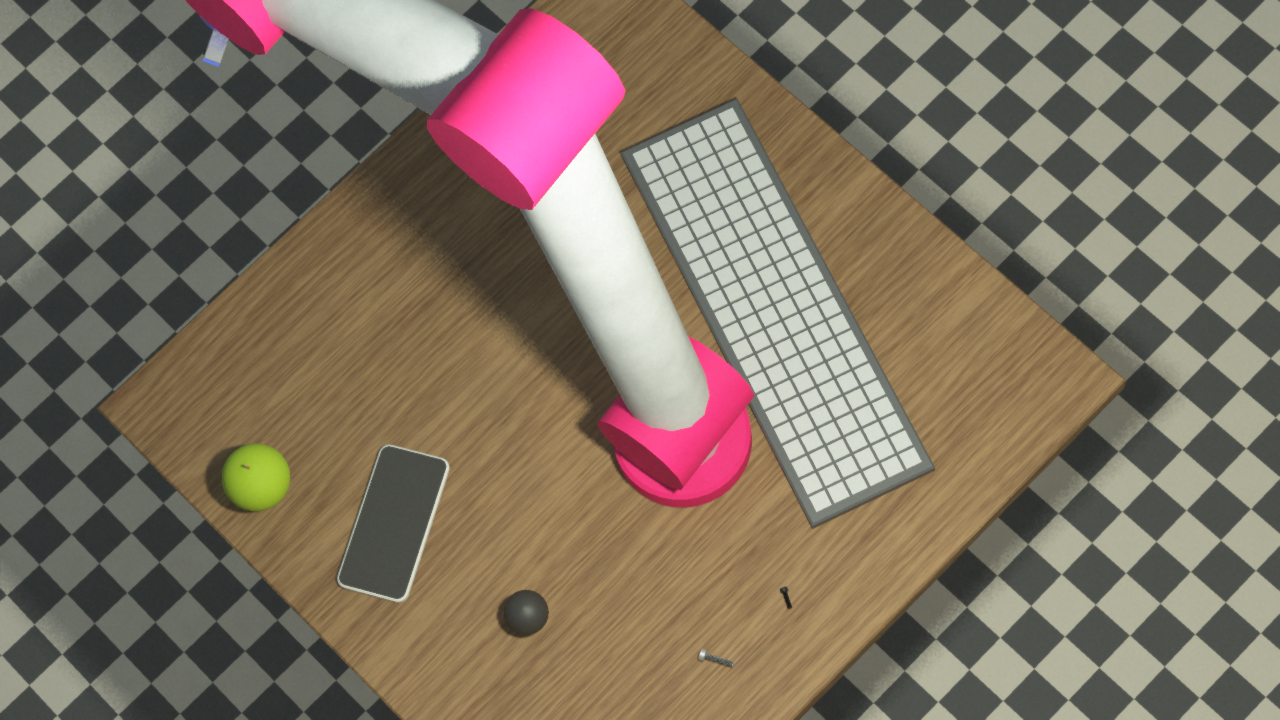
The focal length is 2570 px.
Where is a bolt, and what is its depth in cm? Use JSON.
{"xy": [714, 658], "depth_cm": 239.8}
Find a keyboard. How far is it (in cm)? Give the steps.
Position in the image: (777, 313)
Edges: (682, 124), (874, 499)
Size in the image = √((874 - 682)² + (499 - 124)²) = 421 px
Actual size ≈ 43.3 cm
Distance = focal length · actual size / size in the image = 2570 · 43.3 / 421 = 264.3 cm
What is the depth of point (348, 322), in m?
2.553
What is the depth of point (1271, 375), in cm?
323.1
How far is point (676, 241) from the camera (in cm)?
253.5
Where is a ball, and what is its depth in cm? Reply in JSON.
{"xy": [526, 612], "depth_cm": 239.4}
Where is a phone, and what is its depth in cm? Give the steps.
Position in the image: (393, 523)
Edges: (370, 594), (417, 452)
Size in the image = √((417 - 370)² + (594 - 452)²) = 150 px
Actual size ≈ 14.6 cm
Distance = focal length · actual size / size in the image = 2570 · 14.6 / 150 = 250.1 cm
